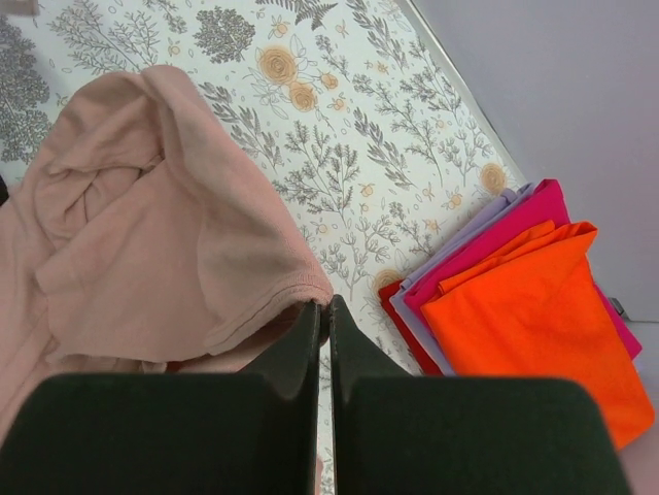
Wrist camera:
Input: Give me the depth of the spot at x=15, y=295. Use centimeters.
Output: From the viewpoint of this photo, the spot at x=15, y=295 is 29.3 centimeters away.
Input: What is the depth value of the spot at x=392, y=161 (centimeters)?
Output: The spot at x=392, y=161 is at a depth of 45.6 centimeters.
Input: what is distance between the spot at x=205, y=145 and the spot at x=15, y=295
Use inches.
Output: The Euclidean distance from the spot at x=205, y=145 to the spot at x=15, y=295 measures 8.1 inches.
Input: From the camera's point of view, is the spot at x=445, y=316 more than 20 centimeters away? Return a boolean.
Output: true
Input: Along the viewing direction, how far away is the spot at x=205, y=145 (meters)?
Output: Measured from the camera, the spot at x=205, y=145 is 0.209 meters away.
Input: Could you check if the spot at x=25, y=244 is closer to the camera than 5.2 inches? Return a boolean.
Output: false
